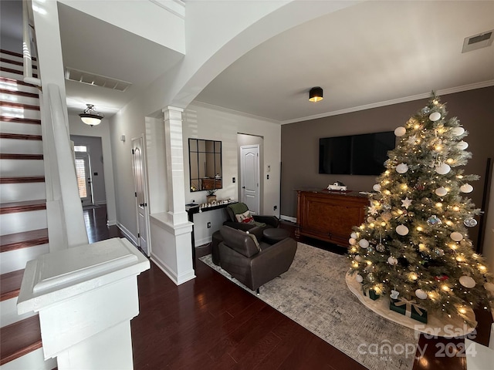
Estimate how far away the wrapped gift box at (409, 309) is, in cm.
205.7
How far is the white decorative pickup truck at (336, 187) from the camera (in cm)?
397.2
